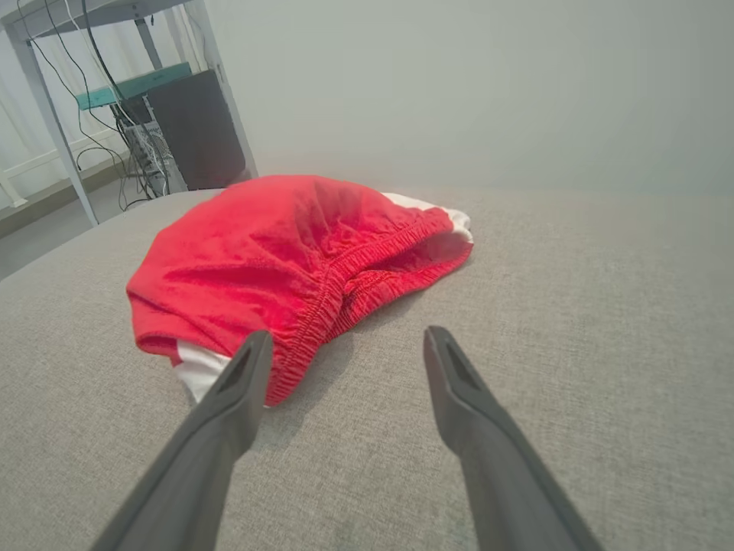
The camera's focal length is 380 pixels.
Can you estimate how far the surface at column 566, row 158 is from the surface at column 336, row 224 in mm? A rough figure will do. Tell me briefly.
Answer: Around 524 mm, point to point.
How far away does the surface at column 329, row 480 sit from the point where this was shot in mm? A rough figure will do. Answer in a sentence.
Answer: The depth is 168 mm.
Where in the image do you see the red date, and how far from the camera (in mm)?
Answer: I don't see the red date anywhere in the frame.
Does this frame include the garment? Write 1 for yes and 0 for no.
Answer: 1
